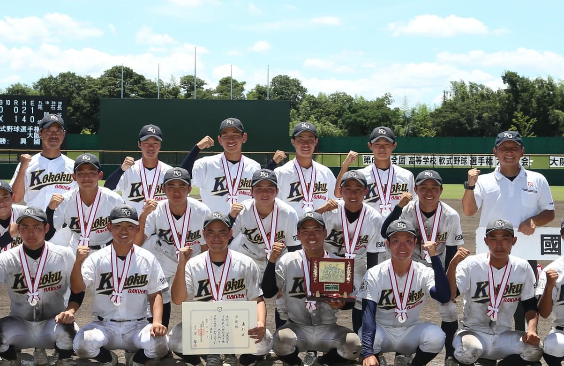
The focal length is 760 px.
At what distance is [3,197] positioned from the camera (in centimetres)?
733

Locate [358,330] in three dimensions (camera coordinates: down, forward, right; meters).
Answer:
(1.32, 6.85, 0.68)

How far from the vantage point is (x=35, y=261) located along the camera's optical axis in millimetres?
6557

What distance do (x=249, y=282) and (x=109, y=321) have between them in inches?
49.6

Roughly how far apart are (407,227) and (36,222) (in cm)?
317

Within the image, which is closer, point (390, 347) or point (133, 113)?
point (390, 347)

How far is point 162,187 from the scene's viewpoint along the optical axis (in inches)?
310

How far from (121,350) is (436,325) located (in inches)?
122

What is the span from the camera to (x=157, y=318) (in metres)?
6.31

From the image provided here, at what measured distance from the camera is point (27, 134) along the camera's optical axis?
119 ft

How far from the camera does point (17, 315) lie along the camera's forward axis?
262 inches

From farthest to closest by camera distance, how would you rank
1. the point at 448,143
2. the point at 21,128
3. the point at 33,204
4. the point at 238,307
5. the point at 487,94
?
1. the point at 487,94
2. the point at 448,143
3. the point at 21,128
4. the point at 33,204
5. the point at 238,307

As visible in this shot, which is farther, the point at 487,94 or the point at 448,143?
the point at 487,94

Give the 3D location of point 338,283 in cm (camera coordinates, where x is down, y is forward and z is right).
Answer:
(86, 652, 48)

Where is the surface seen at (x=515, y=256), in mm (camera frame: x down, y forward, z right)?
(655, 6845, 2071)

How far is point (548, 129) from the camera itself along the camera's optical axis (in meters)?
72.9

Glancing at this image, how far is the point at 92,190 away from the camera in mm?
7322

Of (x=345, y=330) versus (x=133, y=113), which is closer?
(x=345, y=330)

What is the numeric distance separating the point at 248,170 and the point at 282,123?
3436 cm

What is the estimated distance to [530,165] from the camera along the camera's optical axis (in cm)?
4059

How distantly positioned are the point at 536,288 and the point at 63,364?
4138mm

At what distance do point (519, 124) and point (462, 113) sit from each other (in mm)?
5738

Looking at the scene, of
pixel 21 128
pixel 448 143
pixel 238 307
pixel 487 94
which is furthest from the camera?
pixel 487 94
